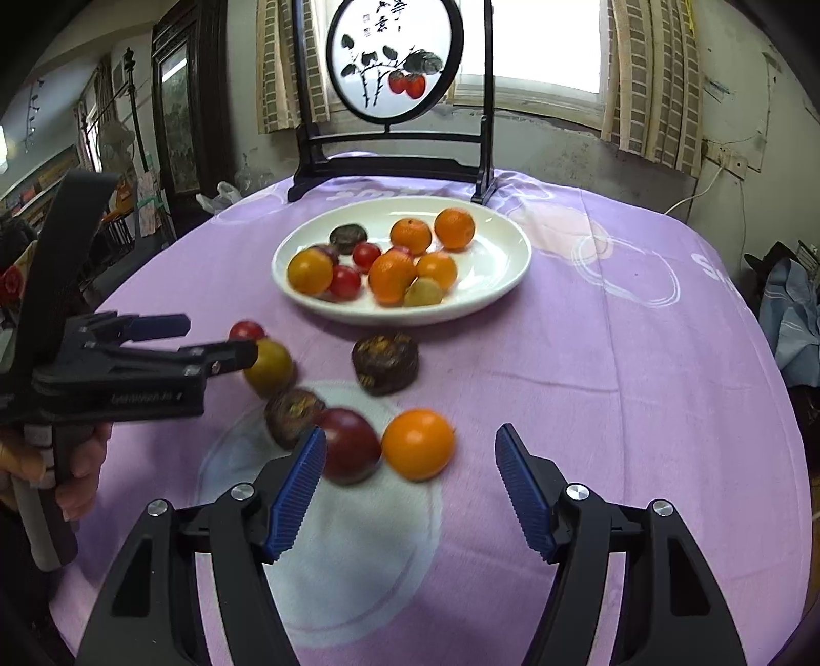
Q: Let's figure out how wide the orange at pixel (419, 440) is. Measure in cm.
A: 3.7 cm.
Q: Give me the depth of the white oval plate at pixel (493, 262). Measure in cm.
A: 30.6 cm.
Q: Camera distance of the dark red fruit at pixel (354, 447) in cm?
A: 15.0 cm.
Q: Kindly provide the distance between the white oval plate at pixel (493, 262) and the orange at pixel (419, 440). Measure in cm.
A: 21.9 cm.
